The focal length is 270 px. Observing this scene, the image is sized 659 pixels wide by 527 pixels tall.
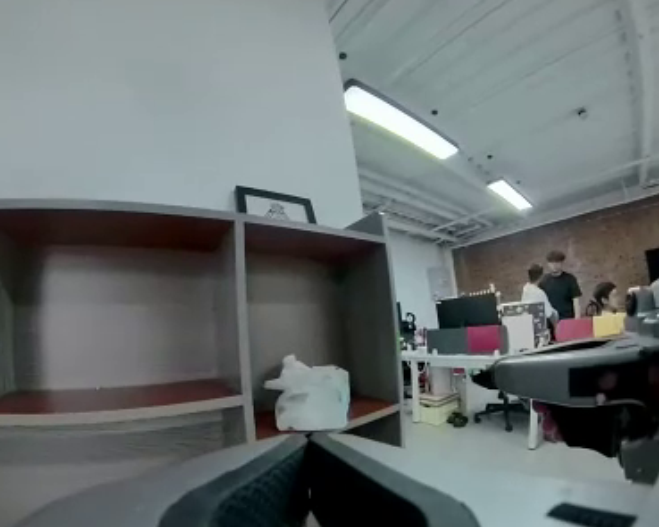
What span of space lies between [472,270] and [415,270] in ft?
3.979

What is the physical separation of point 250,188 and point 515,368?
17.94 inches

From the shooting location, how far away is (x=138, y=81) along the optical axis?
38.7cm

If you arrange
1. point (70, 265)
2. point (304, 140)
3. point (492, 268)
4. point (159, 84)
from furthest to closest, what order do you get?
point (492, 268), point (304, 140), point (159, 84), point (70, 265)

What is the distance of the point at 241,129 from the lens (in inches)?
19.35

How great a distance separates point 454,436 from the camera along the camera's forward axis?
202.2 cm

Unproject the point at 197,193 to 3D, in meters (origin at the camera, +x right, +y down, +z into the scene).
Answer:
(-0.215, -0.120, 0.412)

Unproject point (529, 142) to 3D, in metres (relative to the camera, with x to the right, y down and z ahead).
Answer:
(2.190, -1.359, 2.554)

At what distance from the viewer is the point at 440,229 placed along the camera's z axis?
15.464 ft

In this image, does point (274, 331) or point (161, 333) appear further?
point (274, 331)

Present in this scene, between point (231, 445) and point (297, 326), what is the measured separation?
8.84 inches

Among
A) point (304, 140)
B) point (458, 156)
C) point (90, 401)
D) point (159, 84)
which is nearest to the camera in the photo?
point (90, 401)

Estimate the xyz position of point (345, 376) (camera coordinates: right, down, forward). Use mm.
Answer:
(28, 176, 400)

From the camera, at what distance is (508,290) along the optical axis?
13.999ft

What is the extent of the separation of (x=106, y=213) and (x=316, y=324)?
0.373 m

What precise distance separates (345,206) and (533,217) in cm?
489.3

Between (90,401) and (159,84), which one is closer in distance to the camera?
(90,401)

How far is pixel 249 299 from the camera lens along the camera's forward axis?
0.423 m

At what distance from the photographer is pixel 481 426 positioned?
2165 mm

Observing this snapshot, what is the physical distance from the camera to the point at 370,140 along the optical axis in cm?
253.4

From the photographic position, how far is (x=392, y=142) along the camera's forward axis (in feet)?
8.497

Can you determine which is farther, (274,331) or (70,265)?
(274,331)

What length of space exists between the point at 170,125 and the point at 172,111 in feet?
0.115
